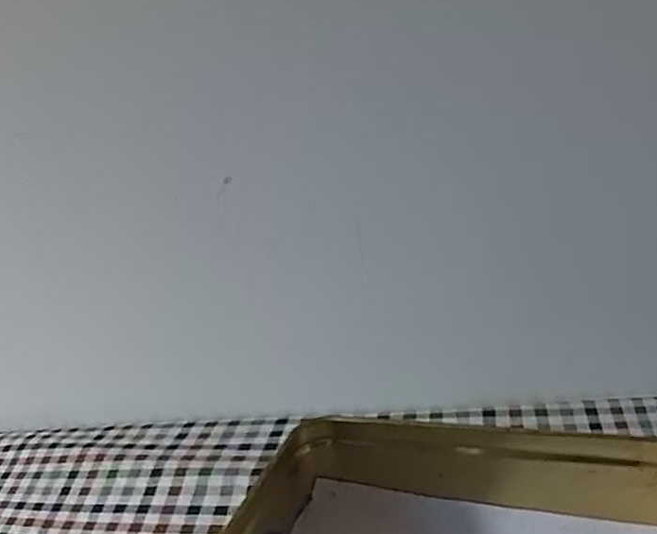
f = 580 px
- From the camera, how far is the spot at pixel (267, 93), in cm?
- Around 26.7 cm.
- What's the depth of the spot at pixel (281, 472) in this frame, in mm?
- Around 206 mm.
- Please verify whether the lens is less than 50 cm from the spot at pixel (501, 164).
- Yes.
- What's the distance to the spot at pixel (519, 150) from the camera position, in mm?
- Around 259 mm.
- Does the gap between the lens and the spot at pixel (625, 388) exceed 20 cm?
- Yes.
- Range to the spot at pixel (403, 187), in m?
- Around 0.274 m.
